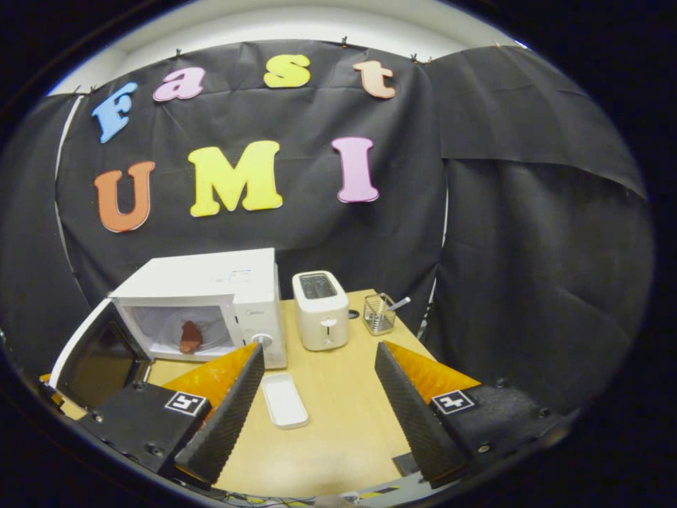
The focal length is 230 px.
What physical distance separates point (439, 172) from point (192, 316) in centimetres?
117.5

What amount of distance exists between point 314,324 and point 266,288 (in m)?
0.174

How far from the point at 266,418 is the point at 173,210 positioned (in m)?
0.836

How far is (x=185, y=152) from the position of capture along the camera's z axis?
24.51 inches

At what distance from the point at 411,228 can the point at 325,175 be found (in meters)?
0.466

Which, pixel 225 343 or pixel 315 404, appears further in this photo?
pixel 225 343

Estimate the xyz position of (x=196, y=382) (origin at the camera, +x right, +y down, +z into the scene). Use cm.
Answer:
(-6.8, 7.3, 7.6)

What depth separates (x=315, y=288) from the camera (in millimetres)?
600

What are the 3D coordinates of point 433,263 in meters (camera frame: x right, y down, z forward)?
(0.483, 0.051, 1.062)

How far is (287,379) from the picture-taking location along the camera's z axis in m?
0.432

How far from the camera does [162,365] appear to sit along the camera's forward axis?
0.388m

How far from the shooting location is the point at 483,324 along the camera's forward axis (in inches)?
30.69

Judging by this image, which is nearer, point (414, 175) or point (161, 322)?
point (161, 322)

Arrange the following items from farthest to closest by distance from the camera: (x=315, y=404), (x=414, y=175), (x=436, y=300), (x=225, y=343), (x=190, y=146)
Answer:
(x=436, y=300)
(x=414, y=175)
(x=190, y=146)
(x=225, y=343)
(x=315, y=404)

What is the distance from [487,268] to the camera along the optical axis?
0.761 m

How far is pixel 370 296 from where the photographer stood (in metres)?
0.687

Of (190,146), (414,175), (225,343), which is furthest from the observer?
(414,175)

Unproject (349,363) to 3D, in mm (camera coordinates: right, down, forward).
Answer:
(36, 318, 515)

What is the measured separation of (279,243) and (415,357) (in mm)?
796

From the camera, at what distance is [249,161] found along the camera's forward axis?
74.2 centimetres

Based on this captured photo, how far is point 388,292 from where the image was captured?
1.046 m

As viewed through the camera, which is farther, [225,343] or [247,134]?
[247,134]

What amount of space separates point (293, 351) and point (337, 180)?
70.9 centimetres
